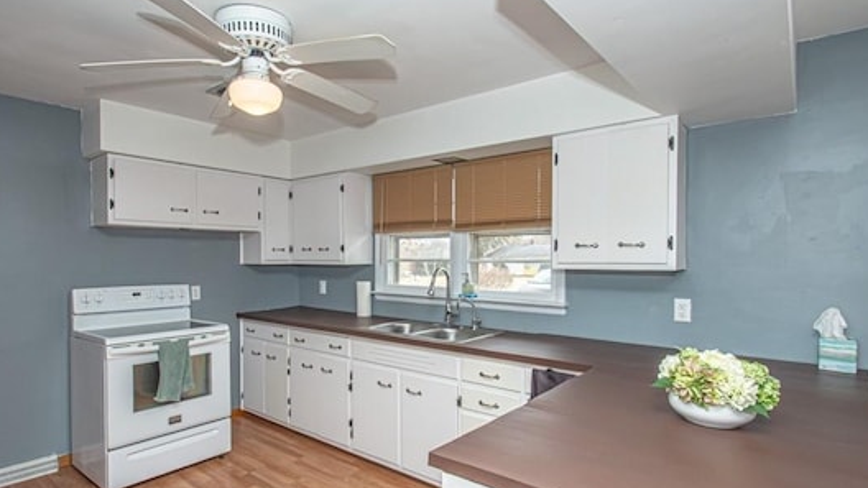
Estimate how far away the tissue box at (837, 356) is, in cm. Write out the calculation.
Edges: (817, 356), (858, 356)
True size ≈ 17.2 cm
Apparent size = 858 − 817 = 41 px
Focal length ≈ 490 px
Depth = focal length × true size ÷ apparent size = 490 × 17.2 ÷ 41 = 205.6 cm
